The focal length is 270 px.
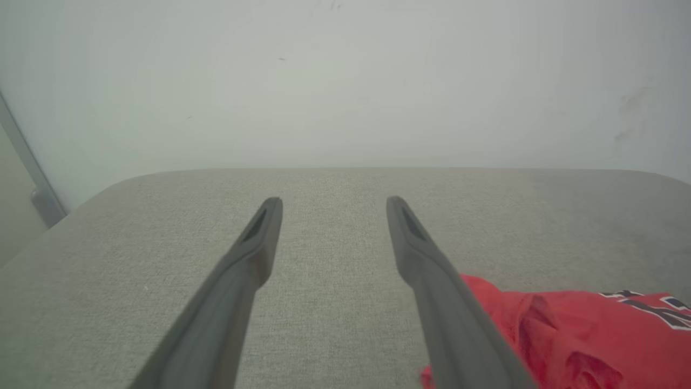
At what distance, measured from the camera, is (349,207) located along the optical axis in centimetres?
35.0

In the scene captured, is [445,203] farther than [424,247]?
Yes

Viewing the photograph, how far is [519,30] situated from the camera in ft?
1.709

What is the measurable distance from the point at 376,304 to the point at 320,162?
0.454 meters

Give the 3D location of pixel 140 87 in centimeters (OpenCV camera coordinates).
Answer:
(-42.4, -20.4, 54.4)

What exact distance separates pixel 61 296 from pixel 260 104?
447 millimetres

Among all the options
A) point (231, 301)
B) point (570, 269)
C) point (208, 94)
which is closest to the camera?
point (231, 301)

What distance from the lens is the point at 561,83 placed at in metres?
0.576

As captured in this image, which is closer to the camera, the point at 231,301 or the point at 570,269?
the point at 231,301

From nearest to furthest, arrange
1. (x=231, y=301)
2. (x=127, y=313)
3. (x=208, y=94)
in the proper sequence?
(x=231, y=301) < (x=127, y=313) < (x=208, y=94)

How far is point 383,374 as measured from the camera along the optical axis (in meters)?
0.182

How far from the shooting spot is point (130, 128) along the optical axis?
0.588 metres

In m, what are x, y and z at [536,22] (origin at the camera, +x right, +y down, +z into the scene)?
(0.390, -0.326, 0.515)

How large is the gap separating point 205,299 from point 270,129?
1.882 ft

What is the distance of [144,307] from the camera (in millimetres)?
221

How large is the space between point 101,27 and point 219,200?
0.455 meters

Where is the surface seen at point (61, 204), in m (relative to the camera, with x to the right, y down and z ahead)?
(-0.757, 0.054, 0.681)

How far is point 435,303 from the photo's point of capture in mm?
68

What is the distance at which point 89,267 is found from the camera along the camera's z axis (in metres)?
0.260

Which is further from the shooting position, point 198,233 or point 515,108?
point 515,108

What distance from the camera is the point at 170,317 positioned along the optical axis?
21.3cm

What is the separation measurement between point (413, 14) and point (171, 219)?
0.535m

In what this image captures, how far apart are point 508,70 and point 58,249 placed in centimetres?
79.8
